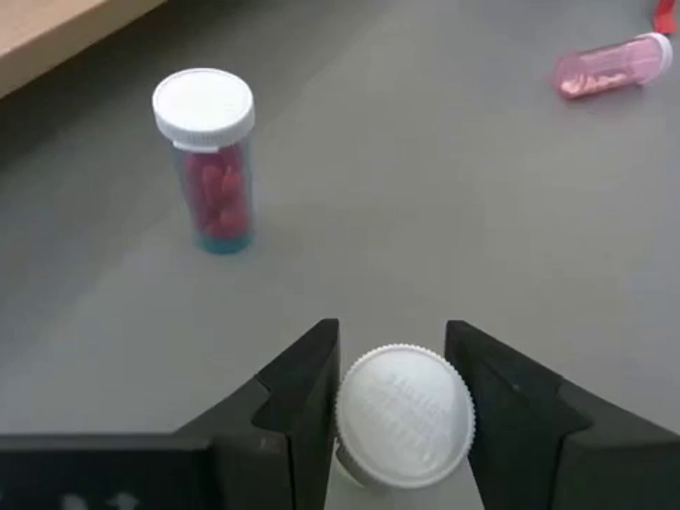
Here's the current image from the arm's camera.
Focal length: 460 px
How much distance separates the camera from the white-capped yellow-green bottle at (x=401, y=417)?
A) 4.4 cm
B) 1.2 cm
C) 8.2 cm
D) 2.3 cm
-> C)
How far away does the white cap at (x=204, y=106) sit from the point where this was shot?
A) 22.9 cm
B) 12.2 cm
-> B)
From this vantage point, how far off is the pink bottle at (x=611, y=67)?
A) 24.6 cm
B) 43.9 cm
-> A)
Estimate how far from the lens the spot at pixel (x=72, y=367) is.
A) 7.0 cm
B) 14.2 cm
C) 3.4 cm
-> B)
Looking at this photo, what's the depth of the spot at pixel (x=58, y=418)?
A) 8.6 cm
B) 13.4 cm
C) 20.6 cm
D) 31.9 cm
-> B)
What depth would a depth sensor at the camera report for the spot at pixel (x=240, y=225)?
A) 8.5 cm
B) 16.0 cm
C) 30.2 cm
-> B)
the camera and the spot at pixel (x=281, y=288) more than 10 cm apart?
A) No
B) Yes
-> B)
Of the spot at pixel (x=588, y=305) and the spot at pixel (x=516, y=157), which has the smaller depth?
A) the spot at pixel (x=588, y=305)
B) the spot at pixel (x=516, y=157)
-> A)
